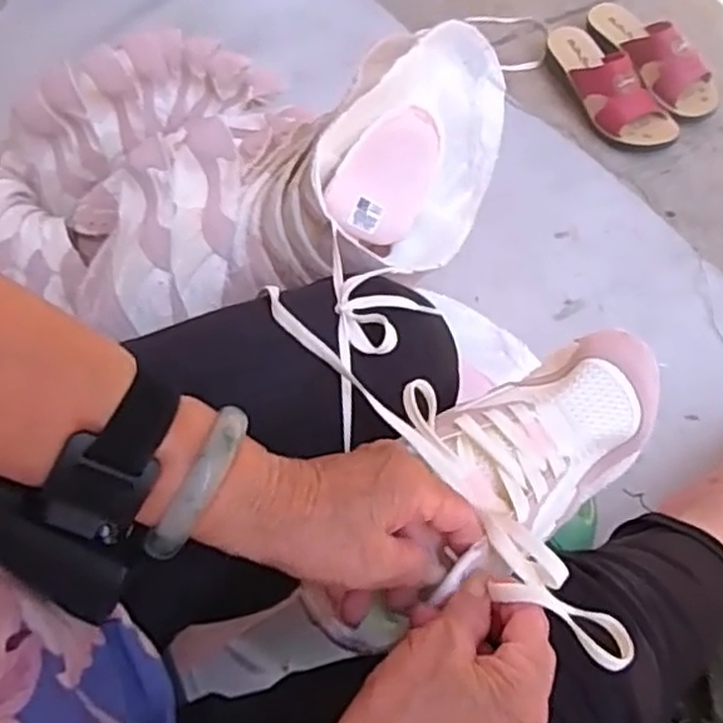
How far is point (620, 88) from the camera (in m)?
0.928
